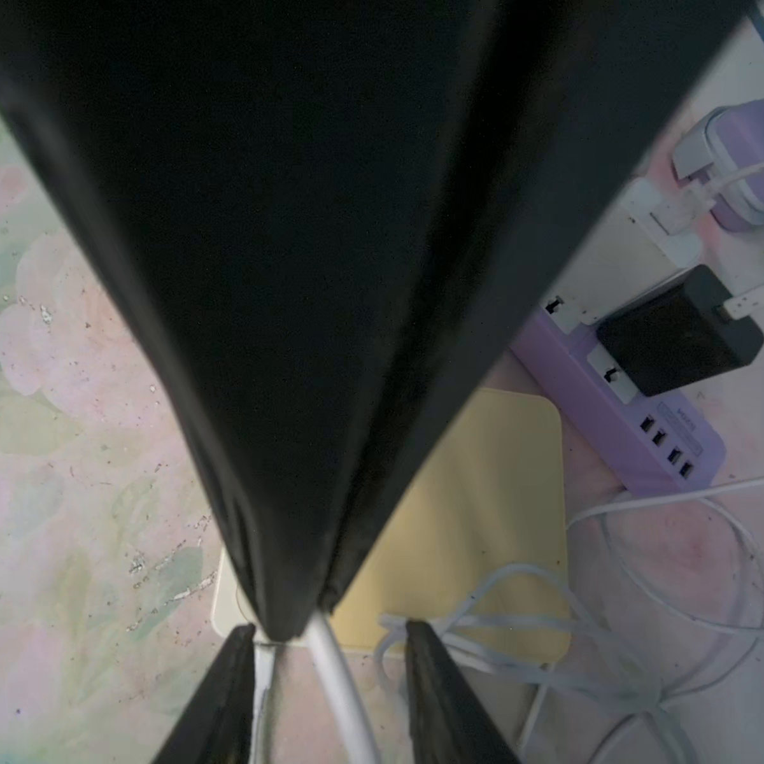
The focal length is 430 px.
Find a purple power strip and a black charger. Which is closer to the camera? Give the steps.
Purple power strip: pixel (654, 438), depth ≈ 25.5 cm
Black charger: pixel (672, 338), depth ≈ 22.5 cm
Compare the depths: 22.5 < 25.5
Closer to the camera: black charger
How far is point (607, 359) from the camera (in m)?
0.256
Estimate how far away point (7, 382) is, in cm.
23.1
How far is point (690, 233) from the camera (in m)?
0.211
